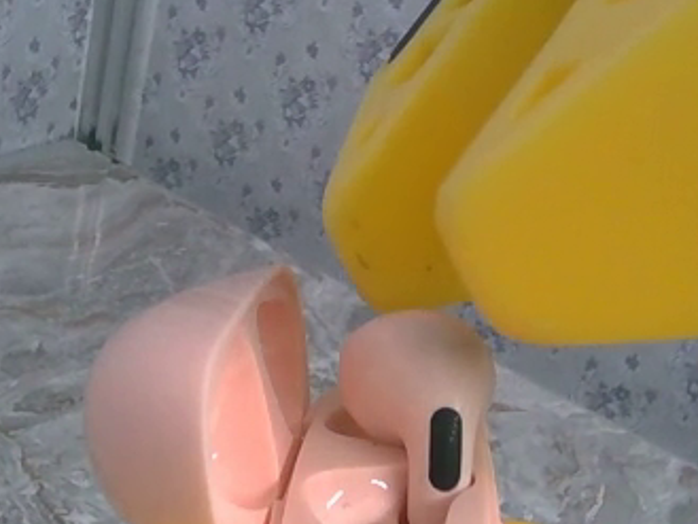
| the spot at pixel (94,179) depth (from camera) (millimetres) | 705 |
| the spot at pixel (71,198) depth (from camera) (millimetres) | 670 |
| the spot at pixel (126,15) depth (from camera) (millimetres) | 766 |
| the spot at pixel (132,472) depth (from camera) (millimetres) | 67 |
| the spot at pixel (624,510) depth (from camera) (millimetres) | 532 |
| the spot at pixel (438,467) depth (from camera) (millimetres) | 72 |
